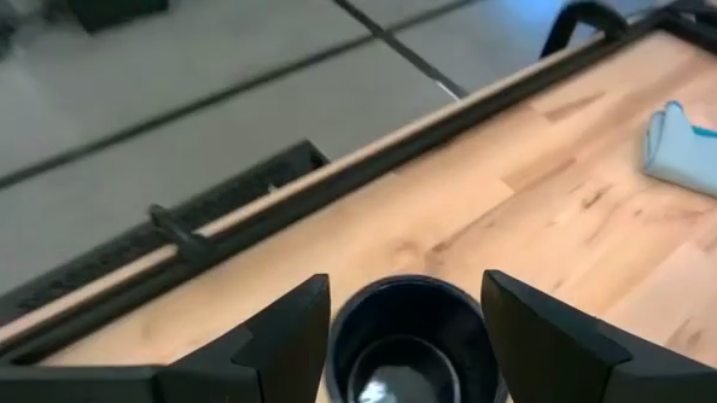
[request] Compute the distance along the gripper's forward axis from the finger tips to the cloth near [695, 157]. Answer in a sentence.
[reply] The forward offset of the cloth from the gripper's fingertips along the approach axis is 30.6 cm.
[request] How far do I need to slide sideways to line up with the cloth? Answer in a sentence.
[reply] The lateral offset of the cloth from the gripper fingertips is 32.9 cm right.
